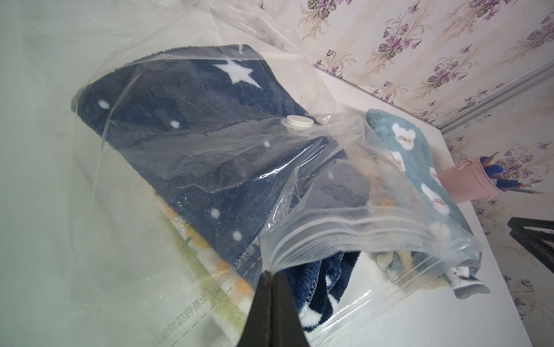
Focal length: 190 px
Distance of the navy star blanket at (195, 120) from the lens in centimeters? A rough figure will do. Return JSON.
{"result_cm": 23}
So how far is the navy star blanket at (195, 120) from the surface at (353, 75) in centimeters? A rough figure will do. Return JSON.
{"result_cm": 55}
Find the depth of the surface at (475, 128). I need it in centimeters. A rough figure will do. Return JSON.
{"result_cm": 69}
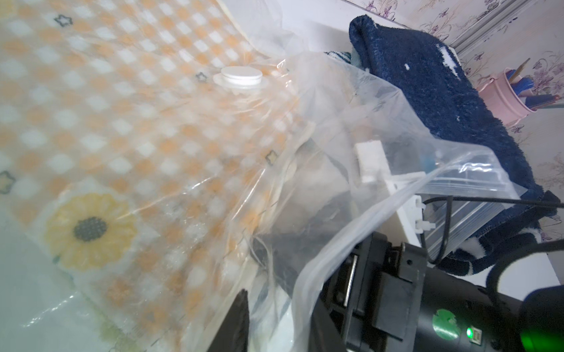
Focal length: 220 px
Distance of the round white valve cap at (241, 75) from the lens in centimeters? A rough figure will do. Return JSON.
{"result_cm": 26}
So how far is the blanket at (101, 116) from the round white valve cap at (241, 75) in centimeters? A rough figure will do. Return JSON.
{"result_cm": 14}
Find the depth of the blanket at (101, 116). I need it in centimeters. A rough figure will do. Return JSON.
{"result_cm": 18}
